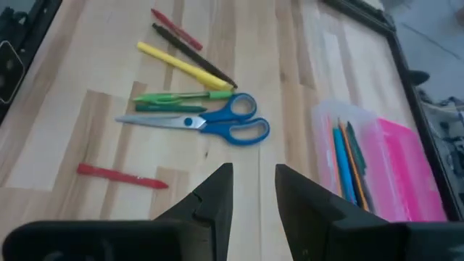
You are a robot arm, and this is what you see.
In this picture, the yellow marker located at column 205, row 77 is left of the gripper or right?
left

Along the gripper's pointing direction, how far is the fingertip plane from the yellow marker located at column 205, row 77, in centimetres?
23.3 centimetres

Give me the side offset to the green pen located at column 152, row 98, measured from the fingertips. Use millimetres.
105 millimetres to the left

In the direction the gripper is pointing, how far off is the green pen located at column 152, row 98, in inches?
7.0 inches

